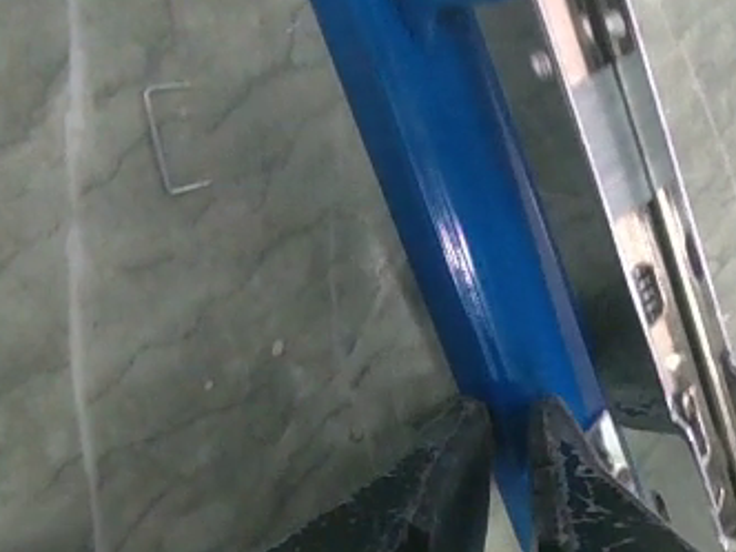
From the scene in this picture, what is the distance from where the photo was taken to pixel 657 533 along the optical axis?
0.087 m

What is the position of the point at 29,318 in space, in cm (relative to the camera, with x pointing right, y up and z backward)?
(-3.7, -0.5, -11.5)

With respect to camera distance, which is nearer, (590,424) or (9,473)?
(9,473)

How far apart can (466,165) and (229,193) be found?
3.2cm

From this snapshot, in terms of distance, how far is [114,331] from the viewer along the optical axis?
0.120m

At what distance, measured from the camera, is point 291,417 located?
134mm

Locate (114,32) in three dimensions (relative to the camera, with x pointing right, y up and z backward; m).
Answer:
(-0.028, 0.028, -0.116)

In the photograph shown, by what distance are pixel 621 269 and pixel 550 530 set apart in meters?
0.052

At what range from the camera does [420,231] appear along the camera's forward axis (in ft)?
0.447

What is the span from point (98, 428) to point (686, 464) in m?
0.085

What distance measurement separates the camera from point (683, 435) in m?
0.141

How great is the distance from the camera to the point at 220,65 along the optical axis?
0.406ft

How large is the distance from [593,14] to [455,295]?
0.142 ft

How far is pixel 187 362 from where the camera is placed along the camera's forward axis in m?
0.125

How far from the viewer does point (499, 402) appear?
0.144m

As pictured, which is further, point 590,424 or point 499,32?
point 590,424

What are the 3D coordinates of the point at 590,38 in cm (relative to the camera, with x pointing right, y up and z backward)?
(3.0, 3.1, -12.4)

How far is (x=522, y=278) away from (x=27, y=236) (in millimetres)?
65

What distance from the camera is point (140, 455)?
0.405ft
